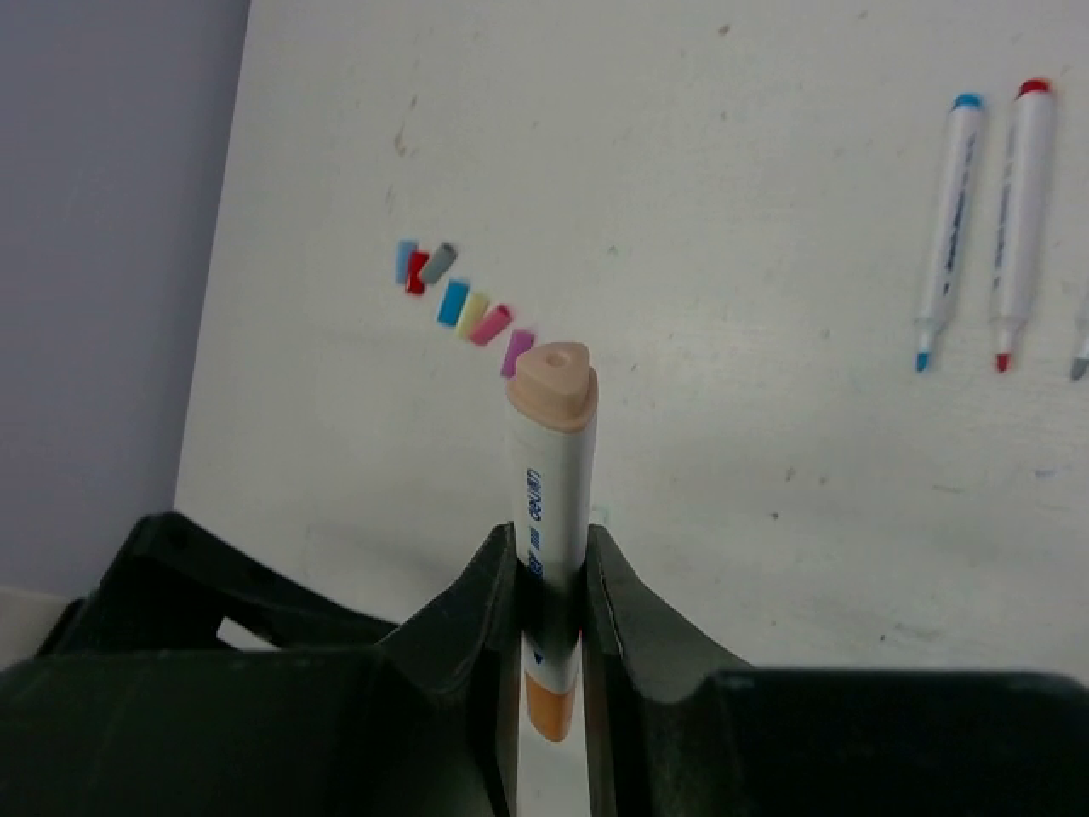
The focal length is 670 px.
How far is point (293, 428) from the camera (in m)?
0.567
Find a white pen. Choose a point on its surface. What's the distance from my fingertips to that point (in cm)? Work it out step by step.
Where the fingertips would meet: at (551, 499), depth ≈ 14.9 cm
White pen: at (965, 114), depth ≈ 26.6 cm
Ahead = object depth - fingertip depth = 26.6 - 14.9 = 11.7 cm
Right of the fingertips ≈ 16.6 cm
Down from the fingertips ≈ -14.0 cm
Straight-line distance = sqrt(ahead^2 + right^2 + down^2) = sqrt(11.7^2 + 16.6^2 + (-14.0)^2) = 24.7 cm
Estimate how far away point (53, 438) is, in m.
0.654
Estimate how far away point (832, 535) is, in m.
0.292
